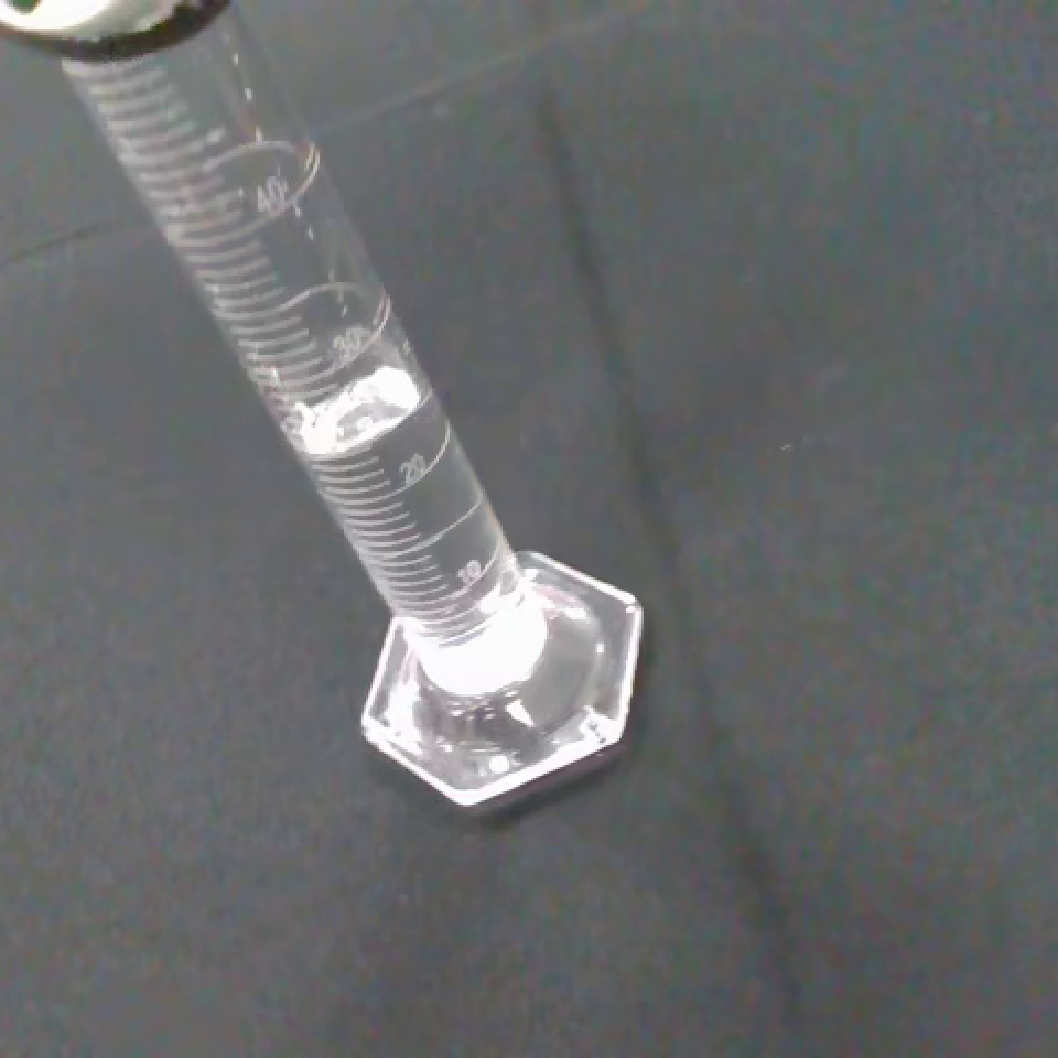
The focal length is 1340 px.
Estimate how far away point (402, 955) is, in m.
0.250
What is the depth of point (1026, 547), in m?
0.260
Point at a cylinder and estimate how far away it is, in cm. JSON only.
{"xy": [199, 126], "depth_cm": 18.3}
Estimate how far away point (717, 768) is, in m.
0.252
